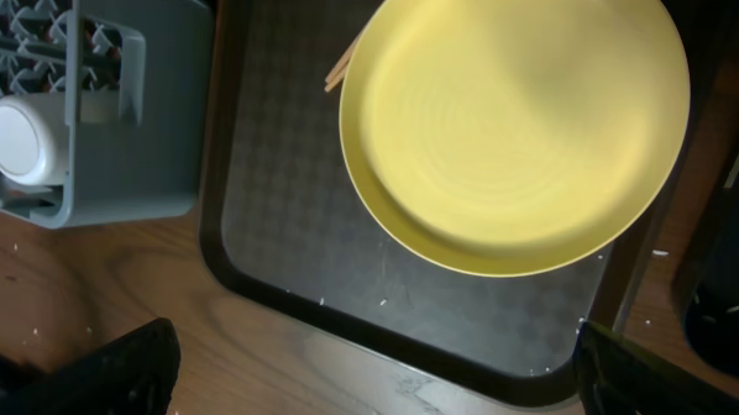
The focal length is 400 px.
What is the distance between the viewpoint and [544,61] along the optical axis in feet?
0.750

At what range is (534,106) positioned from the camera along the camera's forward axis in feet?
0.766

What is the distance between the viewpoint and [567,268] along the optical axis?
0.782 ft

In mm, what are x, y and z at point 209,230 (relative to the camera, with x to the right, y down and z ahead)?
(-130, 19, 327)

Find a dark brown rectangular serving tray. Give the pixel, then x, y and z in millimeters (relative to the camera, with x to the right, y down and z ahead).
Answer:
(288, 211), at (-61, 3, 303)

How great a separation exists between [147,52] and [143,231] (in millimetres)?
169

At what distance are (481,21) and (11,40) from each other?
0.421 m

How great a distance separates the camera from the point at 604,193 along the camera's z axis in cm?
22.4

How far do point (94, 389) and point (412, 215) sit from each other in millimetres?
213

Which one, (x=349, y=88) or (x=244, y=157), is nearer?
(x=349, y=88)

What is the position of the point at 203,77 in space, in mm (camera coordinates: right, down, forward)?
(-129, -102, 312)

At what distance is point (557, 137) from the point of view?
0.231m

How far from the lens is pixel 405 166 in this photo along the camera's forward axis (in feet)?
0.866

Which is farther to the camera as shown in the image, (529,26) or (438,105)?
(438,105)

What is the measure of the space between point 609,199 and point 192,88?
0.295 metres

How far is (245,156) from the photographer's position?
0.311 metres

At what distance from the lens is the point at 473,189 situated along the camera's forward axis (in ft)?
0.824

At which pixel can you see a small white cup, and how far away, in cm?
(24, 140), 24.7 cm

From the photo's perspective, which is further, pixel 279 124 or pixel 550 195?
pixel 279 124
